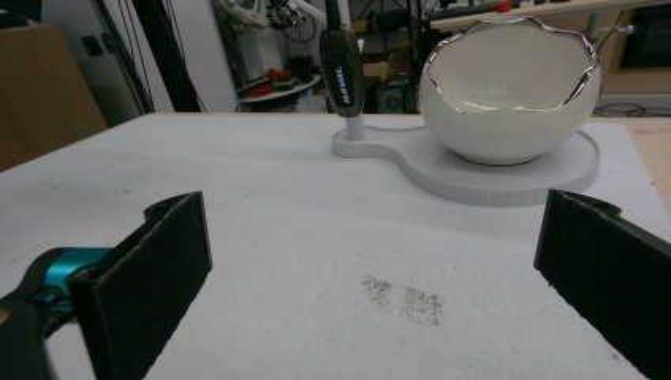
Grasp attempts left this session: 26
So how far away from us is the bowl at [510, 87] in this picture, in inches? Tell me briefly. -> Maybe 12.3 inches.
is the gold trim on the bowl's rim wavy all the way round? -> The rim is wavy, but its trim is silver rather than gold.
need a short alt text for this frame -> Wrist view of a bowl on a white tabletop
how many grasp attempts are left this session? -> 26 grasp attempts
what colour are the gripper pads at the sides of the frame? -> The gripper pads are black.
